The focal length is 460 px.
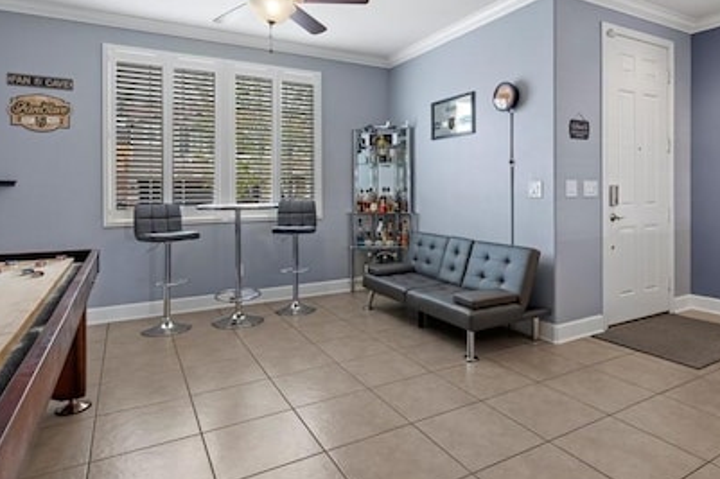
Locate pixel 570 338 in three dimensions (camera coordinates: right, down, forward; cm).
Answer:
(181, 82, 391)

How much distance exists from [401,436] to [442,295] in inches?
63.2

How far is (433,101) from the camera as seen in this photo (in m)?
5.13

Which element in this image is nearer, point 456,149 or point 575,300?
point 575,300

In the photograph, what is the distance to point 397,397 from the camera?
3.03m

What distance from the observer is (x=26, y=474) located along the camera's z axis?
2398mm

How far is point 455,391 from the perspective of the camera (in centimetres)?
308

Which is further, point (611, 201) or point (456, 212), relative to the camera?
point (456, 212)

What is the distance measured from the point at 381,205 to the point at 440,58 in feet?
6.24

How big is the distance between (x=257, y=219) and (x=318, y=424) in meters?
3.06

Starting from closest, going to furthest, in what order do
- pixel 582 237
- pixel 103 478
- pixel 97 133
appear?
pixel 103 478, pixel 582 237, pixel 97 133

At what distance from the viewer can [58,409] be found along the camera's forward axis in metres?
3.00

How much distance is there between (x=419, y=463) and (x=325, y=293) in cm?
355

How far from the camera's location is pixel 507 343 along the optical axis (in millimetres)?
3917

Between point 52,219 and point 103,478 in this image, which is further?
point 52,219

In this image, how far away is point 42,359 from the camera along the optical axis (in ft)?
4.73

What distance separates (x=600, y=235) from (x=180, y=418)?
3.53 meters

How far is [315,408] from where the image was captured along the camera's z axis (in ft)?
9.61

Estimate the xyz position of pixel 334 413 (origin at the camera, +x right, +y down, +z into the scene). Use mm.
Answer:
(-130, 994, 2853)

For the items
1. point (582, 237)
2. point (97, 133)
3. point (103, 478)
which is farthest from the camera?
point (97, 133)

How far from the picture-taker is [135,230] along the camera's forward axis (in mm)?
4332

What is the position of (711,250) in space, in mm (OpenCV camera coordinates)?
(3615, 99, 4480)

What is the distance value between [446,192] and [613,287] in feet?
6.27
